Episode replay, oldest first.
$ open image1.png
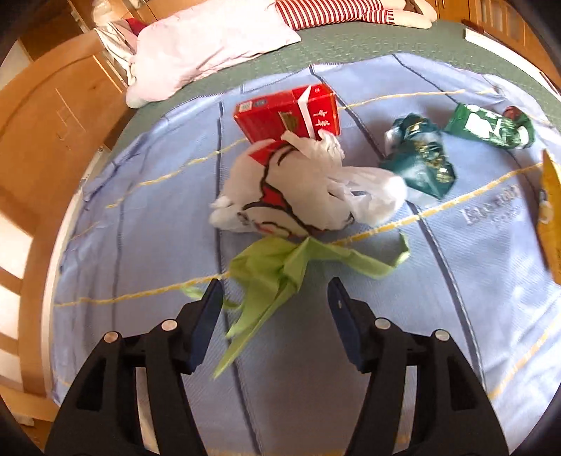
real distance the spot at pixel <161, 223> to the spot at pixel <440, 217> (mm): 276
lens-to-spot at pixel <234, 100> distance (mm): 306
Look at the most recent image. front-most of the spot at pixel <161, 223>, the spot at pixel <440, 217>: spot at pixel <440, 217>
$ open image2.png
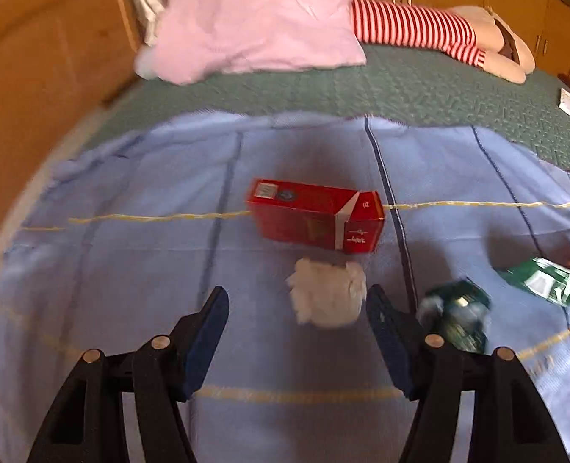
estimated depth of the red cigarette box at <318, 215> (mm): 171
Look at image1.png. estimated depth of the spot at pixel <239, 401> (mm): 118
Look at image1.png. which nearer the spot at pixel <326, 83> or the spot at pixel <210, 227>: spot at pixel <210, 227>
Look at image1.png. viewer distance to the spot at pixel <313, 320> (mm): 134
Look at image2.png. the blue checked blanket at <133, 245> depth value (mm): 237
